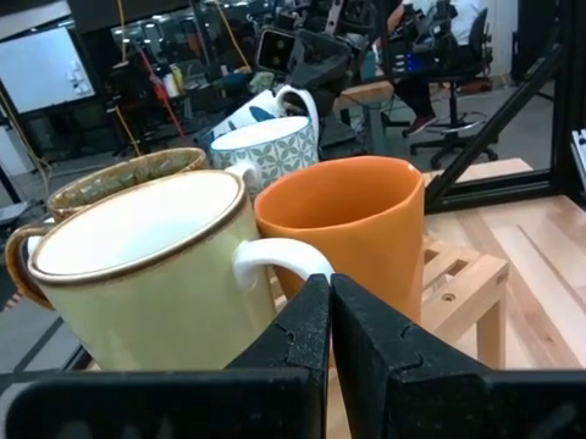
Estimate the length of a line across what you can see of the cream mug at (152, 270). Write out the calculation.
Real size ≈ 8.3 cm
Edges: (78, 336), (246, 190)
Size in the image = √((246 − 78)² + (336 − 190)²) = 223 px
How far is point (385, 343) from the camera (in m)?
0.07
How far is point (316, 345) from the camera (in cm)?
6.6
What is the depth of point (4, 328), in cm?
251.3
